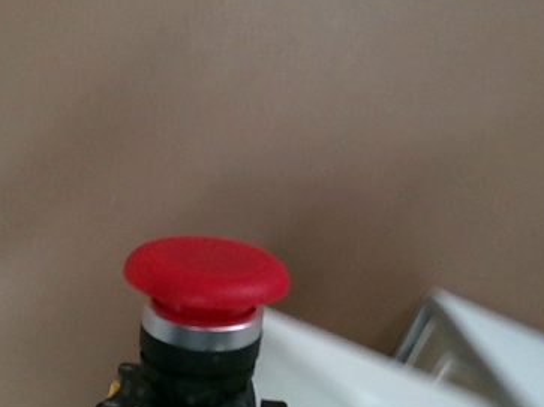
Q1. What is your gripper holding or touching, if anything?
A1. Nothing that can be seen

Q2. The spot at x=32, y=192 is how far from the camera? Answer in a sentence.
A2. Measured from the camera, the spot at x=32, y=192 is 39.8 centimetres away.

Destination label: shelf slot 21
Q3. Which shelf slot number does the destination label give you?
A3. The label gives shelf slot 21.

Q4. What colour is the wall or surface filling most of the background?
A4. It is a plain brown.

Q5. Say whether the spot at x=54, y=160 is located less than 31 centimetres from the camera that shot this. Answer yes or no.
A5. no

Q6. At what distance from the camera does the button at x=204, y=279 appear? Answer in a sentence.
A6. The distance between the lens and the button at x=204, y=279 is 13.7 centimetres.

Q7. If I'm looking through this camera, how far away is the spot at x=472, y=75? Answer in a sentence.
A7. In camera coordinates, the spot at x=472, y=75 has a depth of 38.1 centimetres.

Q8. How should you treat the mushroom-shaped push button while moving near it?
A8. Keep clear of it and avoid bumping it, since it looks like an emergency stop that would be pressed by a knock.

